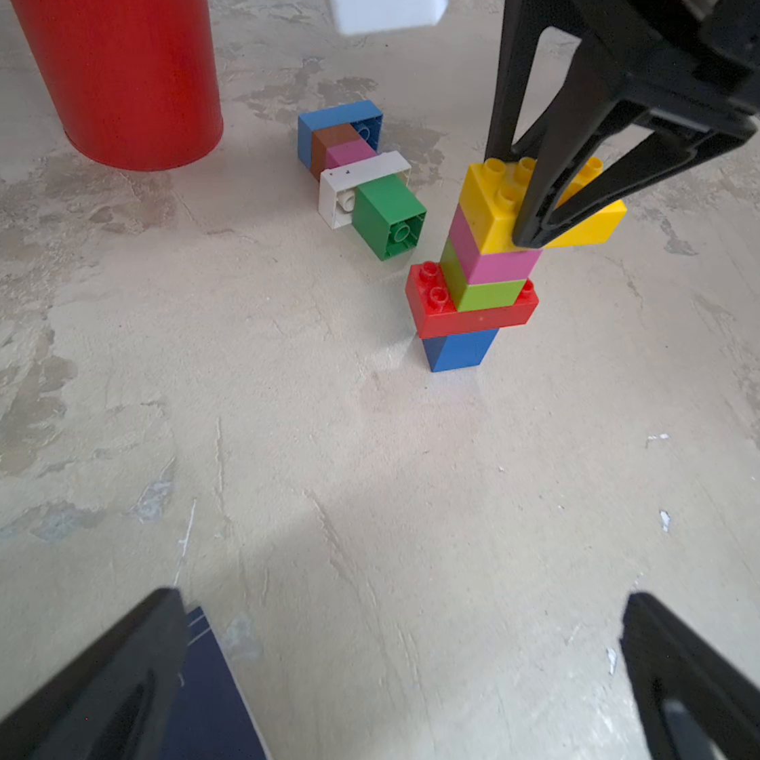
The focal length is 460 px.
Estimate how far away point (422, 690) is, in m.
0.190
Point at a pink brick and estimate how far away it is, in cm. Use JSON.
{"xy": [500, 268], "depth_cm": 19.9}
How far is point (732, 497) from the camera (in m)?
0.270
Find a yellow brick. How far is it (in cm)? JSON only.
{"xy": [495, 186], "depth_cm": 18.4}
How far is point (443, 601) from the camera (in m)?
0.209
